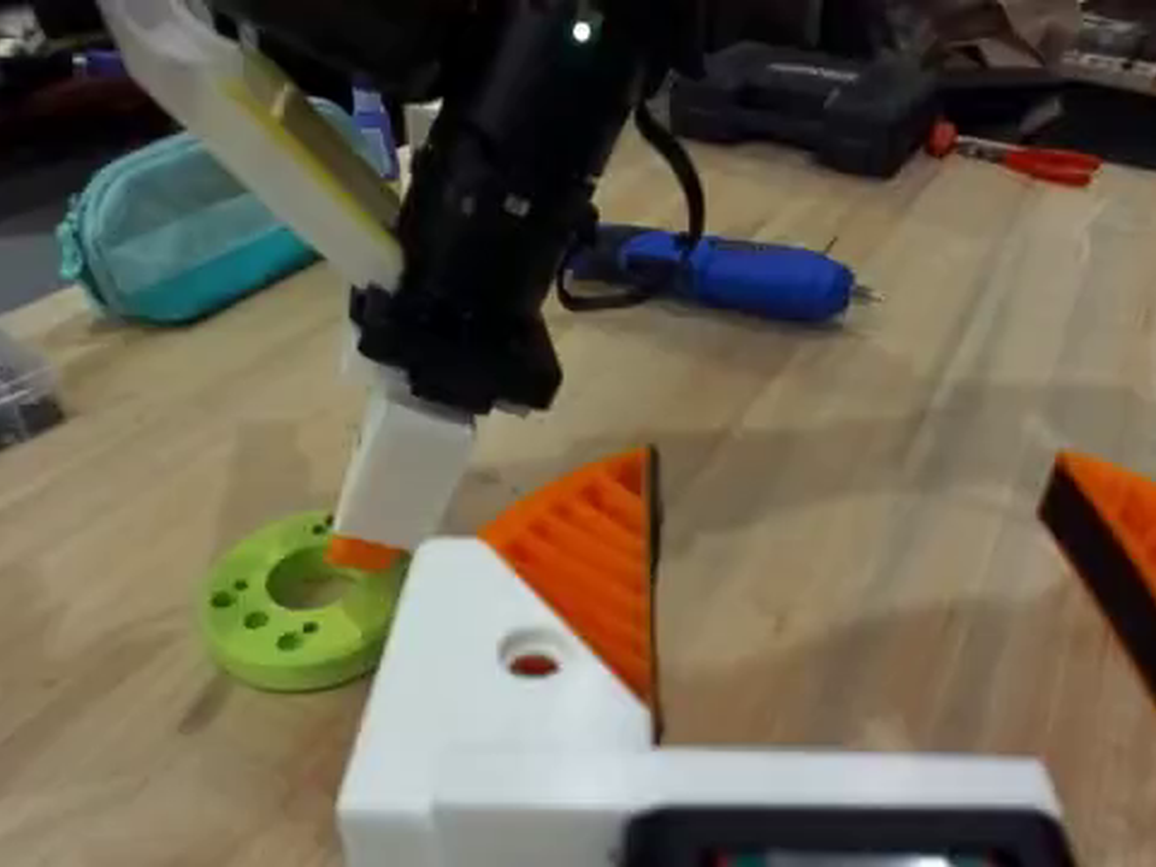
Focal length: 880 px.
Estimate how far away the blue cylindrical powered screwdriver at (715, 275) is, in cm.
56.9
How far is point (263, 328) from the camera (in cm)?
55.6
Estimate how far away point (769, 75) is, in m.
0.848
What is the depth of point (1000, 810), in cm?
10.6
